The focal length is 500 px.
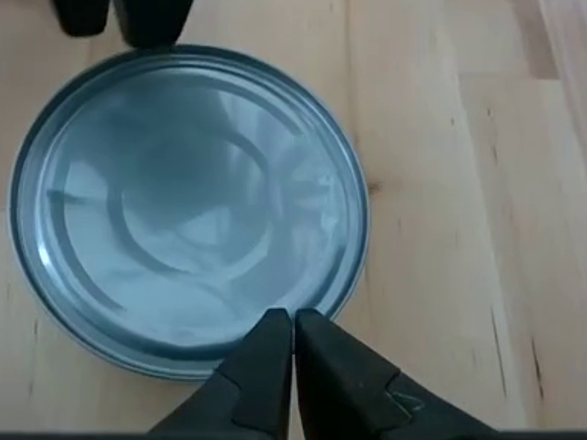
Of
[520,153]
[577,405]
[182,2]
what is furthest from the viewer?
[520,153]

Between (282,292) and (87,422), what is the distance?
0.062 meters

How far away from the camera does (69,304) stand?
106 millimetres

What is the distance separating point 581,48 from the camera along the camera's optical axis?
0.706 ft

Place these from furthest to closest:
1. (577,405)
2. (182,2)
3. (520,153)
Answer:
1. (520,153)
2. (577,405)
3. (182,2)

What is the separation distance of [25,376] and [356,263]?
0.091 metres

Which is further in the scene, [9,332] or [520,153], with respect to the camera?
[520,153]

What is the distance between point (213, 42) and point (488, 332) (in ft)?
0.435

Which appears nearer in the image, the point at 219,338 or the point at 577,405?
the point at 219,338

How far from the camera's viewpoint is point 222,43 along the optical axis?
174 millimetres

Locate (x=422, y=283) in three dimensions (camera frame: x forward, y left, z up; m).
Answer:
(0.160, -0.040, -0.020)

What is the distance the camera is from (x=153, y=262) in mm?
116

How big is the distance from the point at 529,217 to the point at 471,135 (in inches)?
1.39

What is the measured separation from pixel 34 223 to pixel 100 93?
3.5 cm

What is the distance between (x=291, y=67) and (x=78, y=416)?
13.0cm

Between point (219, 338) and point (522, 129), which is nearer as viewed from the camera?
point (219, 338)

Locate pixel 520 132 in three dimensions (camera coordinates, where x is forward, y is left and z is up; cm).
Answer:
(19.1, -8.3, 3.2)

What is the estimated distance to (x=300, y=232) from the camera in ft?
0.405

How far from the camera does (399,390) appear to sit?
69 mm

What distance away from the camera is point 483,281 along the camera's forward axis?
165 mm

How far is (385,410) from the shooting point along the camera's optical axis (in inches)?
2.48

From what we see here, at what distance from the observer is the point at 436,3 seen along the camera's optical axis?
0.205 m

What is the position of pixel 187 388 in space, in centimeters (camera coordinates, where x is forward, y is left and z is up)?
(13.1, 2.9, -4.6)
